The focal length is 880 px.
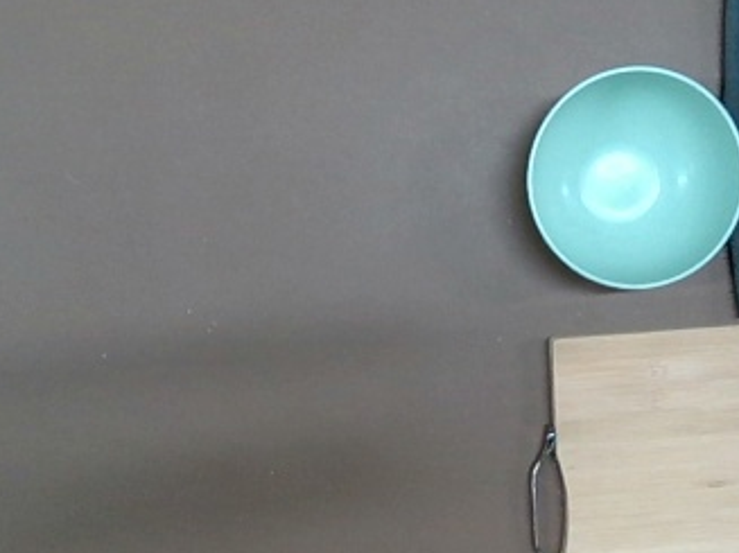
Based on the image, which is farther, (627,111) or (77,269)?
(77,269)

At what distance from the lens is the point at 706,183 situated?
537mm

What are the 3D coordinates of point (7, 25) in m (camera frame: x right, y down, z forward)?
(-0.233, -0.162, 0.592)

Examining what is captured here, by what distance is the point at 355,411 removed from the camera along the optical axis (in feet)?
1.937

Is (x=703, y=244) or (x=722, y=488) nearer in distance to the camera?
(x=703, y=244)

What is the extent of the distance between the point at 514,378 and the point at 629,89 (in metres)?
0.201

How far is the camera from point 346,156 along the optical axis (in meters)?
0.582

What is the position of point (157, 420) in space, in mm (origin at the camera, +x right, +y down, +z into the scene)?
(-142, 98, 599)

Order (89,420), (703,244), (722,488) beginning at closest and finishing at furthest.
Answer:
(703,244) < (722,488) < (89,420)

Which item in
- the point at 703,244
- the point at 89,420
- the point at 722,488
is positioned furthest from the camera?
the point at 89,420

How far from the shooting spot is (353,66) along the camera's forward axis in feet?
1.898

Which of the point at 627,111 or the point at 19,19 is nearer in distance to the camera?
the point at 627,111

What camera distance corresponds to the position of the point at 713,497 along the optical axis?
56.6 cm

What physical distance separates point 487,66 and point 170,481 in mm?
350

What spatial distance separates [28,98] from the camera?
0.594 metres

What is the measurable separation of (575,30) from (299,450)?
0.333 m

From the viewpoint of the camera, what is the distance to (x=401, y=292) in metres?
0.584

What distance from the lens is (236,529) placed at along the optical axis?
0.600 meters

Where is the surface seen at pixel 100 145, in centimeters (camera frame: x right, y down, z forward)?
(-17.5, -8.5, 59.2)

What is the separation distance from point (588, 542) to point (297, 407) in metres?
0.217

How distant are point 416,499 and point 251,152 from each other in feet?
0.846

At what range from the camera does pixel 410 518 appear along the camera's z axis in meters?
0.591

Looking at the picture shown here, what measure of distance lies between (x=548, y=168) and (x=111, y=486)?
1.186 feet
